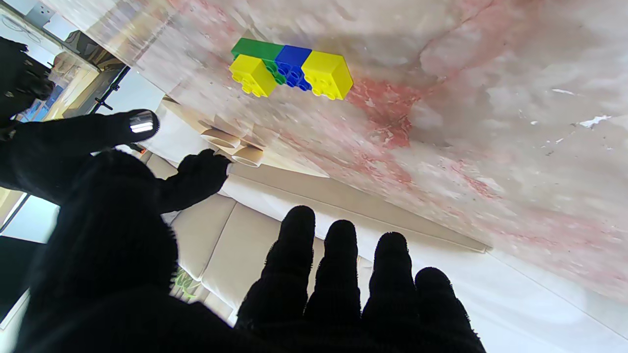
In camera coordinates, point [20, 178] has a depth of 19.2 centimeters.
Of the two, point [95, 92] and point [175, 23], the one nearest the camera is point [175, 23].
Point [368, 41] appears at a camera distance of 18.3 centimeters.
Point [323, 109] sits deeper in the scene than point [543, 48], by 18.6 centimeters.
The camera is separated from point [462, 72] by 16.6 centimeters.
